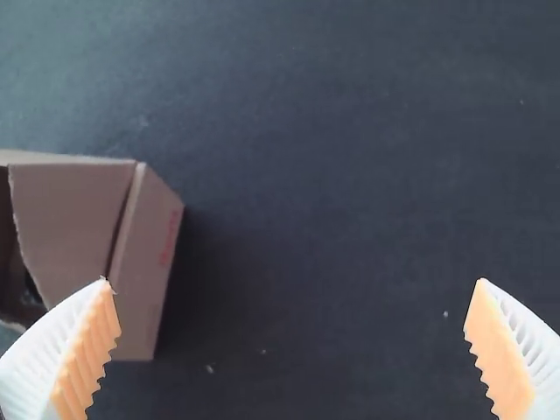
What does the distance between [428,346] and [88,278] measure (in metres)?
0.234

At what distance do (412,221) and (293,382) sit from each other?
0.486 feet

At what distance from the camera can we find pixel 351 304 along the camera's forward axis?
0.341 m

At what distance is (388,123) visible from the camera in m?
0.379

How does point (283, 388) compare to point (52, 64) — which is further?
point (52, 64)

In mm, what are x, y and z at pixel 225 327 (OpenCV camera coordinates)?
(-45, 79, 346)

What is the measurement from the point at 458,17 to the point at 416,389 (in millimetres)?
343

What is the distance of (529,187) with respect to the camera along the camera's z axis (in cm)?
35.0

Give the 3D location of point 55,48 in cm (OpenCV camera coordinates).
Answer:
(-26.3, -19.6, 45.5)

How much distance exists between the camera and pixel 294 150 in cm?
38.1

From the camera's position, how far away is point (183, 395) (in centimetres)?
33.4

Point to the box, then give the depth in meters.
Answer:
(83, 240), 0.248 meters

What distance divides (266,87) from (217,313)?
194 mm

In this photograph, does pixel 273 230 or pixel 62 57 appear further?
pixel 62 57

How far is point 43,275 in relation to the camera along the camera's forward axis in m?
0.213

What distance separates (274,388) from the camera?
1.080 feet

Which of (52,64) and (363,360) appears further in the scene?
(52,64)

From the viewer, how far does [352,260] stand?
350 mm
